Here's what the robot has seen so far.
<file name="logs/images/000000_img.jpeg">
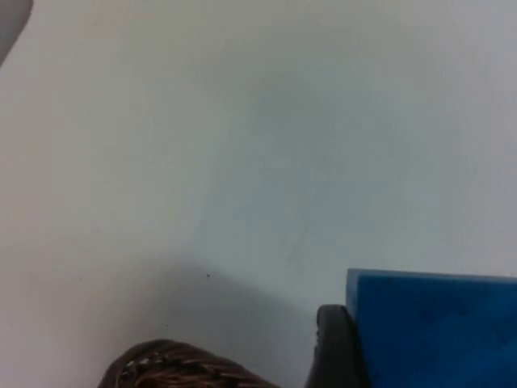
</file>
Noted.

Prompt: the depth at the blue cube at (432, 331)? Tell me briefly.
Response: Roughly 10 centimeters.

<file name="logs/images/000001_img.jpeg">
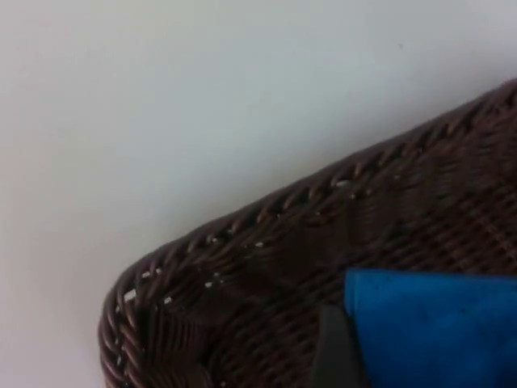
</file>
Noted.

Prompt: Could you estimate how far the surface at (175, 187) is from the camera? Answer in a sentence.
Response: It's 28 centimeters away.

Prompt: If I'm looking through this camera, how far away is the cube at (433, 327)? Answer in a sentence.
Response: The camera is 10 centimeters from the cube at (433, 327).

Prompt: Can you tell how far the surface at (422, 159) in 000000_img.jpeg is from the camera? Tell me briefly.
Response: Depth: 34 centimeters.

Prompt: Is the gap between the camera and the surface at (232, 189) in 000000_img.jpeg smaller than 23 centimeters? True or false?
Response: false

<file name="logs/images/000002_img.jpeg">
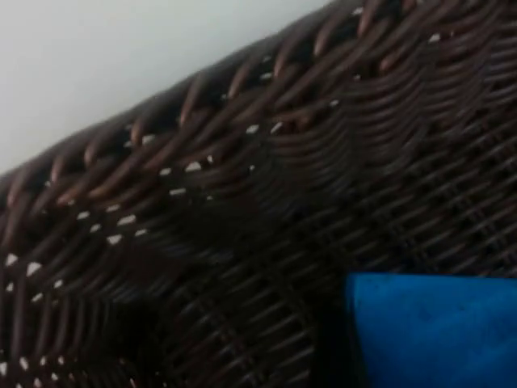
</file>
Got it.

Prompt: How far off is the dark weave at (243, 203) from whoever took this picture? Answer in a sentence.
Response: It's roughly 15 centimeters from the lens.

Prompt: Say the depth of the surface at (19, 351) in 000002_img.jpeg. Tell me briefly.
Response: 11 centimeters or so.

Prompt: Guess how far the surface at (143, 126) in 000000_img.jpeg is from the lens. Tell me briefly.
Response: 36 centimeters from the camera.

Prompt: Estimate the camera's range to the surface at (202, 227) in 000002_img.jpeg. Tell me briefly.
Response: 15 centimeters or so.

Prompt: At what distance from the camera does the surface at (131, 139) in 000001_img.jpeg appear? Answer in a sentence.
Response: I'd estimate 28 centimeters.

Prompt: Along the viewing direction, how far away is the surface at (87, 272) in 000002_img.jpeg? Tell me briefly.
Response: Maybe 13 centimeters.

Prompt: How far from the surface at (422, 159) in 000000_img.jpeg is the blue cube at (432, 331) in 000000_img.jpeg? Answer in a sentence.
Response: My estimate is 26 centimeters.

